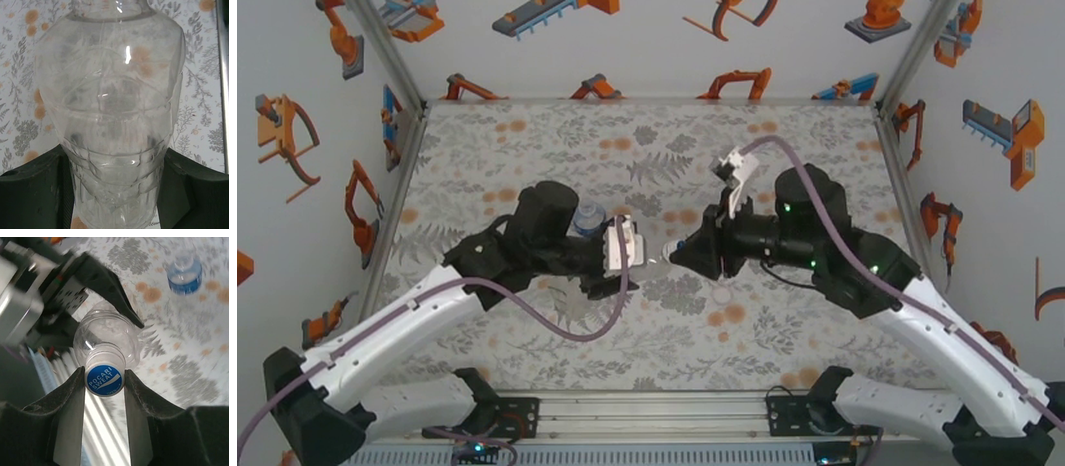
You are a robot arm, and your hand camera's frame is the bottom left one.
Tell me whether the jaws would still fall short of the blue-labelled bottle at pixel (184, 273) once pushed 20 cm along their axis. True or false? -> true
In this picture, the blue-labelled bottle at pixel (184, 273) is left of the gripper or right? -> right
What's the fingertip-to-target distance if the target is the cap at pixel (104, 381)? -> 3.8 cm
